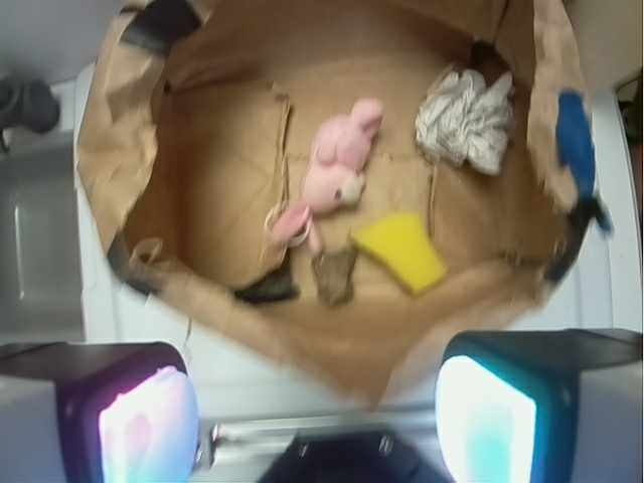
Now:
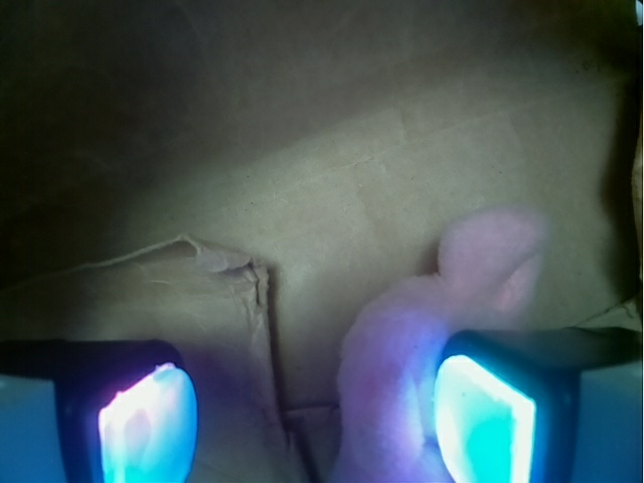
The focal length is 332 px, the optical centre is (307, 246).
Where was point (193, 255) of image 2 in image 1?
[270, 89]
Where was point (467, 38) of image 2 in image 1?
[385, 42]
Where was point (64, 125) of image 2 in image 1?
[243, 36]
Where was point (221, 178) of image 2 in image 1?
[284, 70]
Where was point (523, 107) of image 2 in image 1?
[401, 72]
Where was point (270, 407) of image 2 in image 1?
[280, 148]
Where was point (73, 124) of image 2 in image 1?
[245, 37]
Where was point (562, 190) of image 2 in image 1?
[406, 105]
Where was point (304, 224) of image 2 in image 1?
[308, 93]
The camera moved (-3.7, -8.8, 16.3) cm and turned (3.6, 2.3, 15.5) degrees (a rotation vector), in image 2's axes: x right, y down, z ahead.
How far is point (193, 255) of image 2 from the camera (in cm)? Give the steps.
Same point in image 1: (270, 89)
Lens distortion: small
Corrected for the turn = (270, 89) rotated by (-3.6, -2.3, -15.5) degrees = (221, 129)
Parallax in y = 129 - 255 = -126 px
Pixels from centre = 129 - 246 = -117 px
Depth = (focal length * move down - pixels from centre * move ahead) / parallax = (332 * (-8.8) - (-117) * 16.3) / (-126) = (-2921.6 - (-1907.1)) / (-126) = -1014.5 / (-126) = 8.1 cm
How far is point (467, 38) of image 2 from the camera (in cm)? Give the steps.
Same point in image 1: (385, 42)
Lens distortion: too large to triangulate
Depth: about 8.6 cm
